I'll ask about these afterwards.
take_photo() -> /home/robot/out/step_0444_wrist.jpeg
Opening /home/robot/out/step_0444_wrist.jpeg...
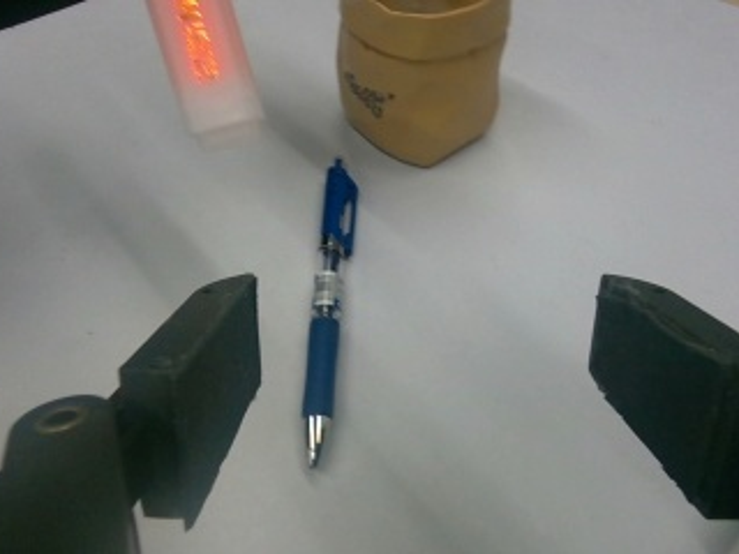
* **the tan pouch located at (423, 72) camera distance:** 208 millimeters
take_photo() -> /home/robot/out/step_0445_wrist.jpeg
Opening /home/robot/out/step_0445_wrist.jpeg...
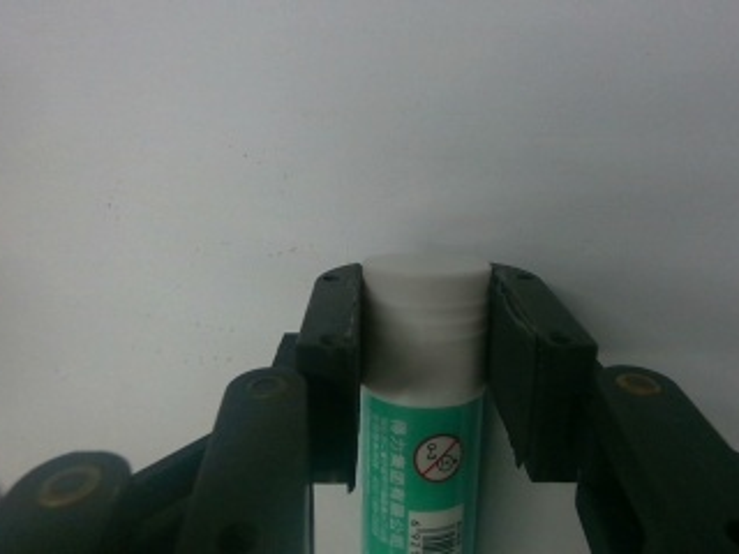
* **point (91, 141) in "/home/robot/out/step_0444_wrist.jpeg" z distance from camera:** 281 millimeters
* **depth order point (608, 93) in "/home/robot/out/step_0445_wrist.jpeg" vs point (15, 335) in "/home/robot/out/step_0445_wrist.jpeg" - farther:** point (15, 335) in "/home/robot/out/step_0445_wrist.jpeg"
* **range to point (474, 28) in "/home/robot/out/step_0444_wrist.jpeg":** 196 millimeters
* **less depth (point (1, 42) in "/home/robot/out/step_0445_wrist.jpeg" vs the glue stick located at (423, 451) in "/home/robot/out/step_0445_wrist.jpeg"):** the glue stick located at (423, 451) in "/home/robot/out/step_0445_wrist.jpeg"
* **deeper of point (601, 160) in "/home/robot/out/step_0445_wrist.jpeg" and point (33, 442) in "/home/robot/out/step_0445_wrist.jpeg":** point (33, 442) in "/home/robot/out/step_0445_wrist.jpeg"
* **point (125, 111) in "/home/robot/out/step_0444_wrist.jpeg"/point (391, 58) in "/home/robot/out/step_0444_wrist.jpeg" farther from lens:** point (125, 111) in "/home/robot/out/step_0444_wrist.jpeg"
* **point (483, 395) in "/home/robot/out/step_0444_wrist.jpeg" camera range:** 178 millimeters
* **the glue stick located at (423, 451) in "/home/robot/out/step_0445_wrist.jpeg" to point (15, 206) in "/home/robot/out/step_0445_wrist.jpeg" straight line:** 154 millimeters
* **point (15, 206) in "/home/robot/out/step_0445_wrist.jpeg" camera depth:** 161 millimeters
